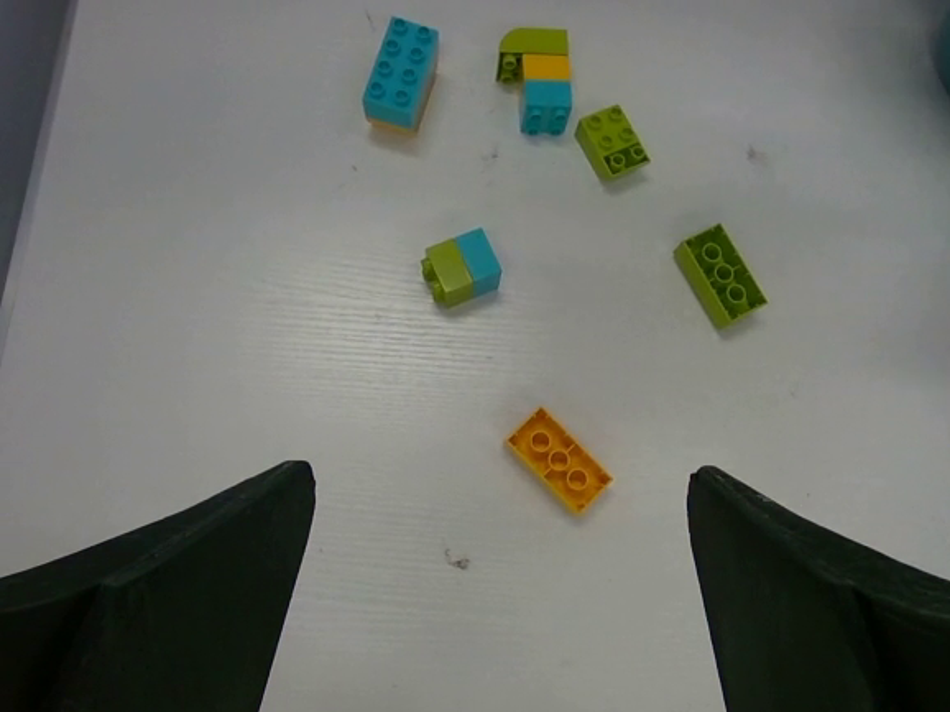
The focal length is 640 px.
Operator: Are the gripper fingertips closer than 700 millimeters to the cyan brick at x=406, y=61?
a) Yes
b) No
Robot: a) Yes
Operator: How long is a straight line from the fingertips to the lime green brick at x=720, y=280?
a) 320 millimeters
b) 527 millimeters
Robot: a) 320 millimeters
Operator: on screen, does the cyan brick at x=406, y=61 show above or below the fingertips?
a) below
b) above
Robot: b) above
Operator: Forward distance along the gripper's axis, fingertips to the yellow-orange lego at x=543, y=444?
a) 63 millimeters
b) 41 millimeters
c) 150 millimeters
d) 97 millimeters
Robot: c) 150 millimeters
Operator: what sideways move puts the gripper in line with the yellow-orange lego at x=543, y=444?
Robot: right by 19 millimeters
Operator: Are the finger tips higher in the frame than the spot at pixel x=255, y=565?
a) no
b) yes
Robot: b) yes
